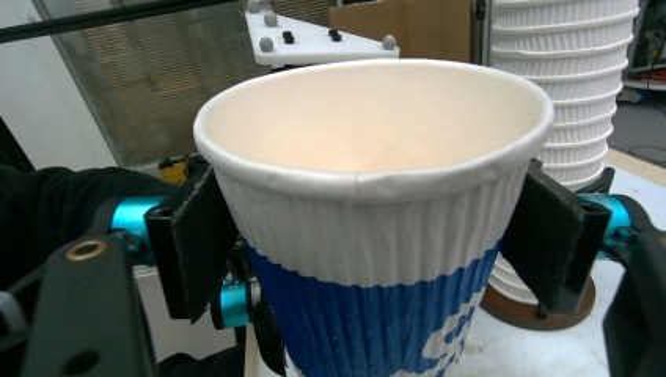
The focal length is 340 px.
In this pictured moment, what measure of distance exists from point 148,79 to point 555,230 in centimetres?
271.7

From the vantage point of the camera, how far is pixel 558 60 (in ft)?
0.67

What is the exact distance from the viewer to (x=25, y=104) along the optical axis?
2064mm

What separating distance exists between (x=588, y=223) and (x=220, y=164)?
0.07 meters

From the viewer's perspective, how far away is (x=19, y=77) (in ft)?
6.62

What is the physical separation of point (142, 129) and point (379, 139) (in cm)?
277.1

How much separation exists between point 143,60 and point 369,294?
2.70 meters

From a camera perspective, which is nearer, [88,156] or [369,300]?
[369,300]

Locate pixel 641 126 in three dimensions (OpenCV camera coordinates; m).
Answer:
(1.838, -0.371, 2.011)

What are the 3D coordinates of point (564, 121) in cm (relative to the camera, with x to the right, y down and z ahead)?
(14.9, -4.3, 21.7)

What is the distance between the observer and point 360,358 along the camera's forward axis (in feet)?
0.25

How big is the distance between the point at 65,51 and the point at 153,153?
81.1 cm

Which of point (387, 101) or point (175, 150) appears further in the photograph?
point (175, 150)

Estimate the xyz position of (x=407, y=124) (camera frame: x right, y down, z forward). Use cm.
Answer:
(2.3, -2.0, 10.6)

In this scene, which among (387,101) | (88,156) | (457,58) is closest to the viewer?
(387,101)

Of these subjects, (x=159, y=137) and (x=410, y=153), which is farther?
(x=159, y=137)

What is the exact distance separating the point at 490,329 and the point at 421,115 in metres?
0.26

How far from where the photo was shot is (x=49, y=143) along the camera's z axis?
218.1cm

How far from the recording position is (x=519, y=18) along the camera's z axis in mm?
205

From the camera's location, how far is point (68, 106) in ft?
7.31

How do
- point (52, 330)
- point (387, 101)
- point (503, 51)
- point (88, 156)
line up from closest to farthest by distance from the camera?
point (52, 330) → point (387, 101) → point (503, 51) → point (88, 156)

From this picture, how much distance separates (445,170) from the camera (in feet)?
0.17

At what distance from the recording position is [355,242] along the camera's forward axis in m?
0.06
